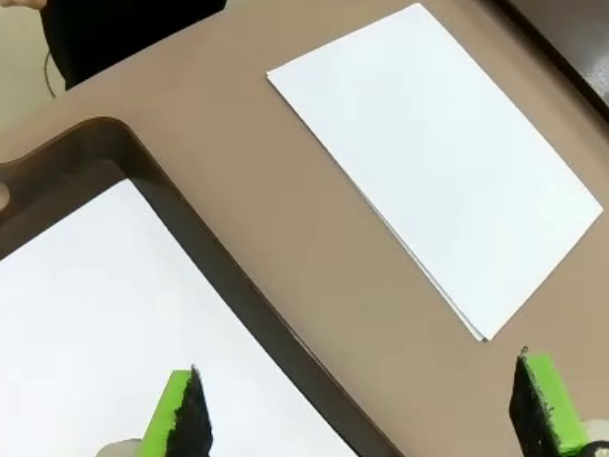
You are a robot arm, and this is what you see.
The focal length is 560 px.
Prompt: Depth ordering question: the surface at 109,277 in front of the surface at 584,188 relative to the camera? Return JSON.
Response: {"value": true}

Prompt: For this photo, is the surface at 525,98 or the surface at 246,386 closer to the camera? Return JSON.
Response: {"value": "surface at 246,386"}

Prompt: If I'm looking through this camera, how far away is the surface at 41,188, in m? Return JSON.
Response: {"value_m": 0.390}

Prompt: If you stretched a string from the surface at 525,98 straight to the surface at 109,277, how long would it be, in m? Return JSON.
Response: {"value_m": 0.447}

